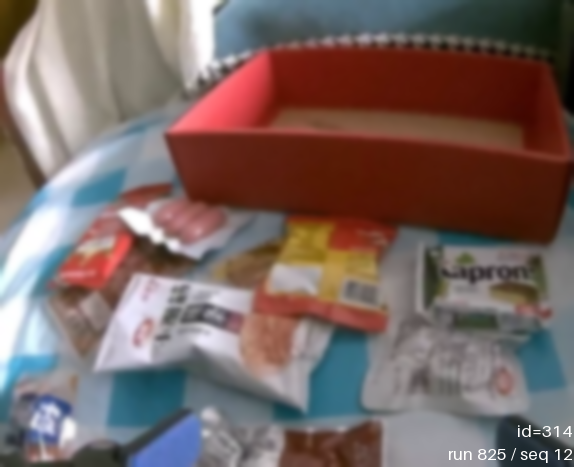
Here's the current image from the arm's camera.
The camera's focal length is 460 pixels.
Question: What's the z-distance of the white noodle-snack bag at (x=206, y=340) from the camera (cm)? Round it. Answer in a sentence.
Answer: The camera is 26 cm from the white noodle-snack bag at (x=206, y=340).

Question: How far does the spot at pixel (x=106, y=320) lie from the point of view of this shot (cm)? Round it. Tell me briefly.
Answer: Roughly 32 cm from the viewpoint.

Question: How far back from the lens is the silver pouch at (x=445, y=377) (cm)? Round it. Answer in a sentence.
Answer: I'd estimate 23 cm.

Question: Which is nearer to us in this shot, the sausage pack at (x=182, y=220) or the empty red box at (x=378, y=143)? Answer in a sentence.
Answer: It's the empty red box.

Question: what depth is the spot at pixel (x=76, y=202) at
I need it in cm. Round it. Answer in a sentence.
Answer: That's 45 cm.

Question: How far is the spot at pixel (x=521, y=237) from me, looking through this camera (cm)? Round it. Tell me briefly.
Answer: 28 cm.

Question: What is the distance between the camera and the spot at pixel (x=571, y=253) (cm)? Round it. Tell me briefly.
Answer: Around 28 cm.

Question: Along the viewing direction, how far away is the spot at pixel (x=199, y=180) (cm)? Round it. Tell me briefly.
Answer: Estimated at 36 cm.

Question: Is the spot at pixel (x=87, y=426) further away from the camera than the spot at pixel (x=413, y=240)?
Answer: no

